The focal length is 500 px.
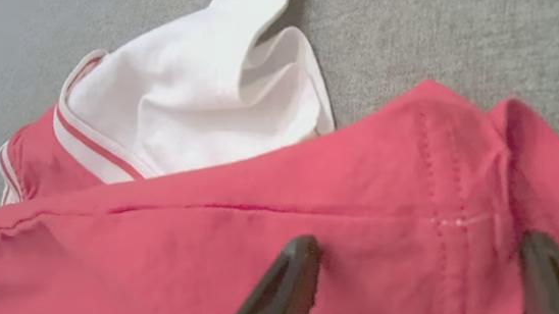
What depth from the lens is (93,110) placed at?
8.96 inches

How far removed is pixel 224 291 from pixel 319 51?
0.082 metres

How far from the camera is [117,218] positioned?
181 millimetres

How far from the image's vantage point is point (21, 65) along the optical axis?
1.242 feet

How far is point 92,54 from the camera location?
10.70 inches

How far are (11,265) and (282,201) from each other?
0.467ft

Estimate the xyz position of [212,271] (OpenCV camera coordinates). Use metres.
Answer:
(-0.019, 0.033, 0.151)

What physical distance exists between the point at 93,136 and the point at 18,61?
0.634ft

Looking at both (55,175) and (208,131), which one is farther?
(55,175)

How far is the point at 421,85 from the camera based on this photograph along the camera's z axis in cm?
12.8

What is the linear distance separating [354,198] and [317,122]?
0.043 metres

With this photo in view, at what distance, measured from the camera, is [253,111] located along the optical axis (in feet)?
0.576

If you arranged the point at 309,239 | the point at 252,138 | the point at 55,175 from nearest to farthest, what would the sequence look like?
the point at 309,239 → the point at 252,138 → the point at 55,175

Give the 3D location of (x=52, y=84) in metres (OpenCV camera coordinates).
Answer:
(-0.123, -0.039, 0.324)

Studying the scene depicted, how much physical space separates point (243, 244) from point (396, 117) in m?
0.056

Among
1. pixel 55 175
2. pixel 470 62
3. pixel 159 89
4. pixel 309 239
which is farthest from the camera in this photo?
pixel 55 175

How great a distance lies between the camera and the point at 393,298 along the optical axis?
11.1 cm

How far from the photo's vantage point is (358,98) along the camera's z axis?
0.502 feet

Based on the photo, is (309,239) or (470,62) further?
(470,62)

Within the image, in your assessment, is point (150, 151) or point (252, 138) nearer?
point (252, 138)

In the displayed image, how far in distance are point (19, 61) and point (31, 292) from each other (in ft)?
0.708

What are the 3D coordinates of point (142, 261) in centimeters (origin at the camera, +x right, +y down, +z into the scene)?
(-4.1, 3.2, 16.6)

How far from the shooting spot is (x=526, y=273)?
0.293 ft
